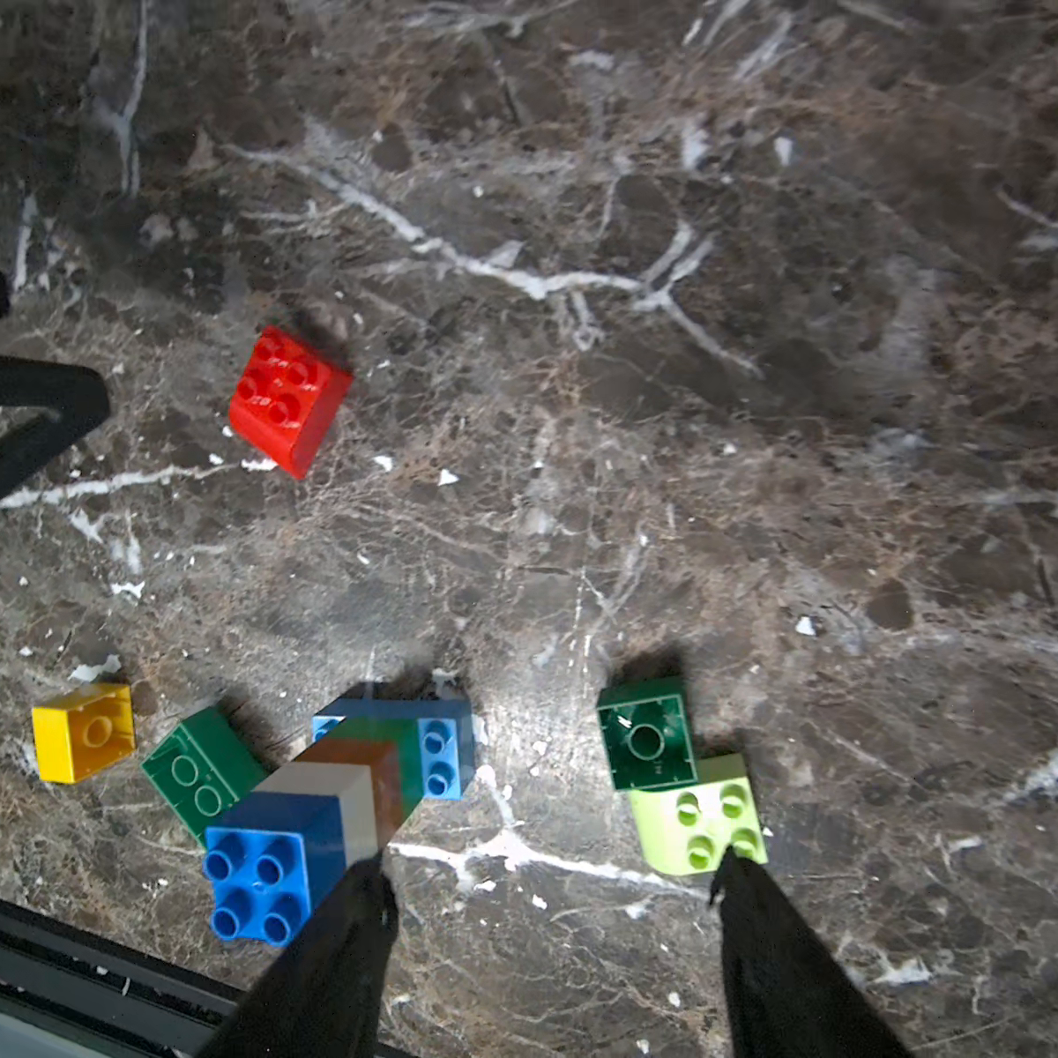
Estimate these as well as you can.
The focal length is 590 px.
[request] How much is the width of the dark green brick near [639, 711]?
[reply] My estimate is 3.1 cm.
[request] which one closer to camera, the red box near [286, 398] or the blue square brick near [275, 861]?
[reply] The blue square brick is closer.
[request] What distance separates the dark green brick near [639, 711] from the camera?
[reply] Roughly 22.1 cm.
